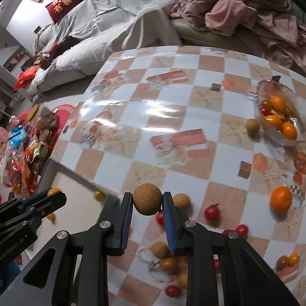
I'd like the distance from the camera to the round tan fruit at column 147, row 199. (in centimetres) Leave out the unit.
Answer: 10.7
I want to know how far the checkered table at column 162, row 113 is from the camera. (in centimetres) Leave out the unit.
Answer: 27.0
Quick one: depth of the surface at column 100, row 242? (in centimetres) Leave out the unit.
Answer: 5.7
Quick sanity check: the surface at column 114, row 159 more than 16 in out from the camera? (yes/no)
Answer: No
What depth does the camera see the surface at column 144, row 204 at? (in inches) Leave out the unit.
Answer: 4.2
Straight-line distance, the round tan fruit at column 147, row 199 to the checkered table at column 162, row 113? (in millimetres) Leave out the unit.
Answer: 199
